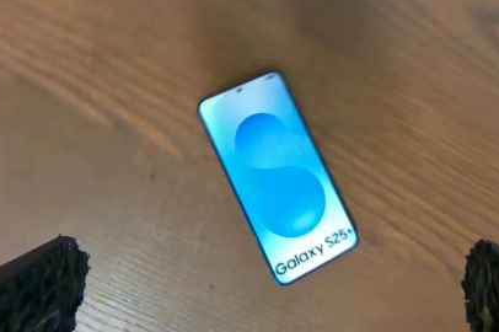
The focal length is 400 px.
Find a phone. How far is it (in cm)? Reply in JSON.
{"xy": [301, 223], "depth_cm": 31.8}
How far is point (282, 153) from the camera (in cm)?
32.7
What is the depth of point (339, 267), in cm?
32.6
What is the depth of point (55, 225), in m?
0.287
